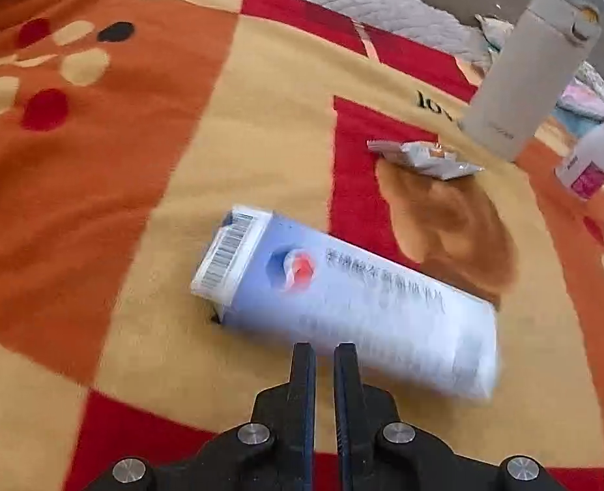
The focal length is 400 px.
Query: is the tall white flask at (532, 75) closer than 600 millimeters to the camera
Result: yes
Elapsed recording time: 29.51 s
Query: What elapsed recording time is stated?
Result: 29.51 s
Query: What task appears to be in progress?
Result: The gripper appears to be approaching a carton on the blanket, possibly to pick it up.
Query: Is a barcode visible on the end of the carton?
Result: Yes, it is.
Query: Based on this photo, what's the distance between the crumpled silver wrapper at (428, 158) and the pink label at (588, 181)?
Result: about 211 millimeters
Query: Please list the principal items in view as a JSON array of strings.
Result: ["blue and white carton", "small shiny packet", "tall pale flask", "white container with a pink label", "multicoloured blanket", "black gripper fingers"]
